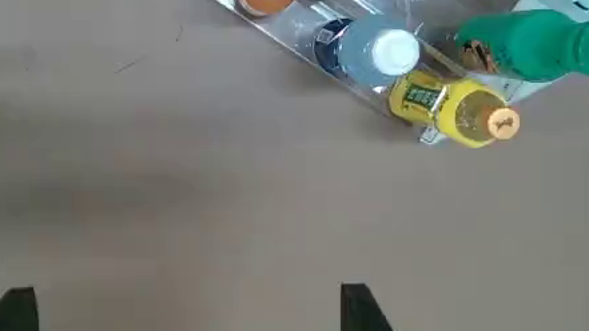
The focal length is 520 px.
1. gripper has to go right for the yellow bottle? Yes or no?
yes
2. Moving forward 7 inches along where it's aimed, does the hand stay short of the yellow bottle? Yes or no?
yes
